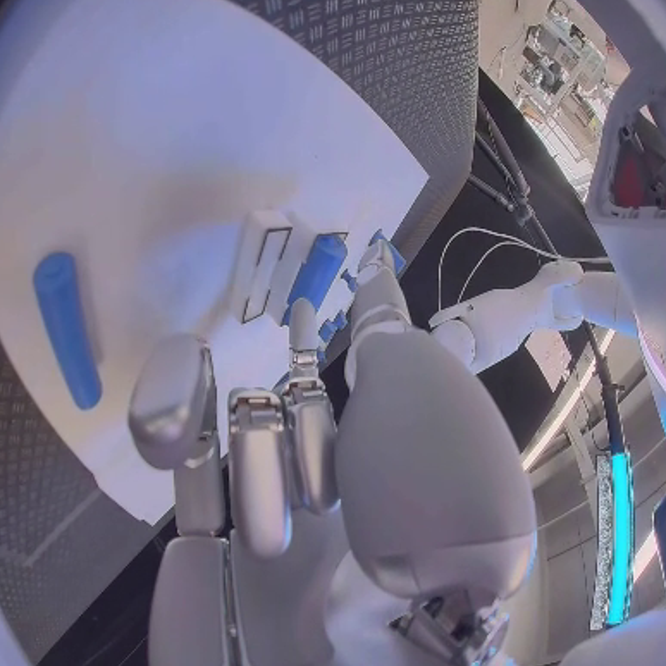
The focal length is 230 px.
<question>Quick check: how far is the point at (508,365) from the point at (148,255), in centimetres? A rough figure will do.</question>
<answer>125 centimetres.</answer>
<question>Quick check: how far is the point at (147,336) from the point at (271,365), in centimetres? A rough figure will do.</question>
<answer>18 centimetres.</answer>
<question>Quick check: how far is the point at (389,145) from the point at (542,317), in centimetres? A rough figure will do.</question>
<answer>44 centimetres.</answer>
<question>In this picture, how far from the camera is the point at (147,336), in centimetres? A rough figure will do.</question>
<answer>9 centimetres.</answer>
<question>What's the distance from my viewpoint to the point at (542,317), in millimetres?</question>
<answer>353 millimetres.</answer>
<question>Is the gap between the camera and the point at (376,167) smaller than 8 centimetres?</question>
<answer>No.</answer>
